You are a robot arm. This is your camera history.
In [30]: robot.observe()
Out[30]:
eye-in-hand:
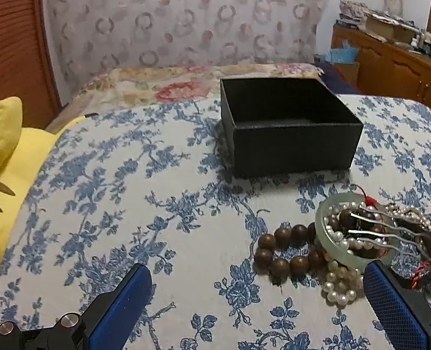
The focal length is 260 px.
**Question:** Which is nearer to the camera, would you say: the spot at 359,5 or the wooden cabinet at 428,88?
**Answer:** The wooden cabinet at 428,88.

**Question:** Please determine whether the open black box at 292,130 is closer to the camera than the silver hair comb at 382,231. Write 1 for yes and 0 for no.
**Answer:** 0

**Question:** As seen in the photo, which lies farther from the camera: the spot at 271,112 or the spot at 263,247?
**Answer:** The spot at 271,112.

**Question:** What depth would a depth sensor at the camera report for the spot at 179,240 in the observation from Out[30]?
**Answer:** ~0.204 m.

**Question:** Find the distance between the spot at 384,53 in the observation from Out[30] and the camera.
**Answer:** ~1.398 m.

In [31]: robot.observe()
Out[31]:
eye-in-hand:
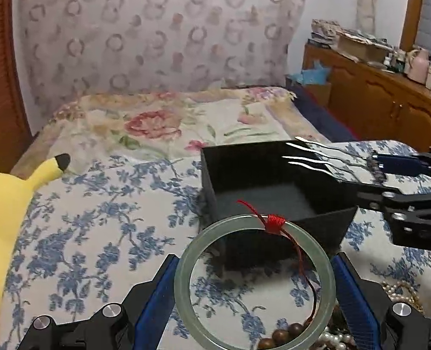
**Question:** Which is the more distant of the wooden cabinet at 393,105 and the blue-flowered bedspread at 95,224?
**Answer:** The wooden cabinet.

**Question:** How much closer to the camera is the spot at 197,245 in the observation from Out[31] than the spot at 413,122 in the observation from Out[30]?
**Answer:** 0.228 m.

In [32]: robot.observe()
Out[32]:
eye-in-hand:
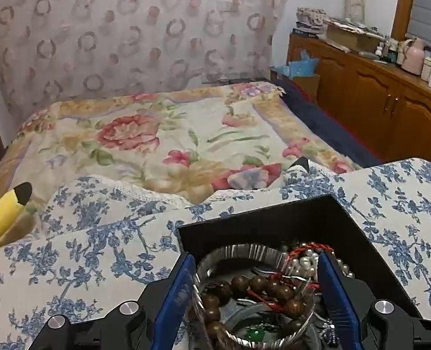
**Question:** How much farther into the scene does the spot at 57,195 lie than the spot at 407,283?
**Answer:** ~0.387 m.

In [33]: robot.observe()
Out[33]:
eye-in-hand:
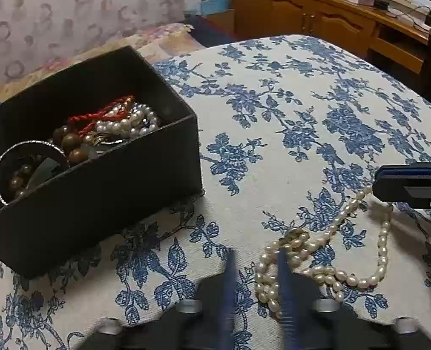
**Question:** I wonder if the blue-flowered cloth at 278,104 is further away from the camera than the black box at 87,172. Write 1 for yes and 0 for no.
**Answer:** 1

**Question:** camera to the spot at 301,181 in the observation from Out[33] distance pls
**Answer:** ~0.166 m.

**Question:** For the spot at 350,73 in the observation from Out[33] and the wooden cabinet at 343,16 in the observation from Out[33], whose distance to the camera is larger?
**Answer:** The wooden cabinet at 343,16 in the observation from Out[33].

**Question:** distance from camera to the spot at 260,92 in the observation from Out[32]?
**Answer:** ~1.281 m.

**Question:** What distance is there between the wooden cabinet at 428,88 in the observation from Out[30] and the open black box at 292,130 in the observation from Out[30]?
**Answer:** ~1.506 m.

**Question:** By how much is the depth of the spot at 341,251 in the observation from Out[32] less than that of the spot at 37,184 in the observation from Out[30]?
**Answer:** 0.078 m.

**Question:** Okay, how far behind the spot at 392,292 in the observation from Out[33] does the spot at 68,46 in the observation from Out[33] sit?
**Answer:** ~1.444 m.

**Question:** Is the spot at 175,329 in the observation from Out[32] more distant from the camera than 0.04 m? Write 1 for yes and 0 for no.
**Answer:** 1

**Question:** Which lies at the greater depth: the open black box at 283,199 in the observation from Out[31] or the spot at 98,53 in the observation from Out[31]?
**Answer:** The spot at 98,53 in the observation from Out[31].

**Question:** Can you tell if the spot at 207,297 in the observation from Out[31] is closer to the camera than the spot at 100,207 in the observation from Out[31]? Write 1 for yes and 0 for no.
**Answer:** 1

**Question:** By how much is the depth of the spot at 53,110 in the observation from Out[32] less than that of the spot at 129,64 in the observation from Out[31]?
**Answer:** 0.812 m.

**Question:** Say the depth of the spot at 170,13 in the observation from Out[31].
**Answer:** ~1.702 m.

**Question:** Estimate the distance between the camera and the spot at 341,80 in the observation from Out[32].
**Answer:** ~1.535 m.

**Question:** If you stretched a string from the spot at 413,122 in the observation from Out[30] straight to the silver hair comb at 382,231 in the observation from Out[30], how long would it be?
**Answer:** ~0.304 m.

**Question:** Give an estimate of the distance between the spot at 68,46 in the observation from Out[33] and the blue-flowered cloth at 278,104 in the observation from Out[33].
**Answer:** ~1.989 m.

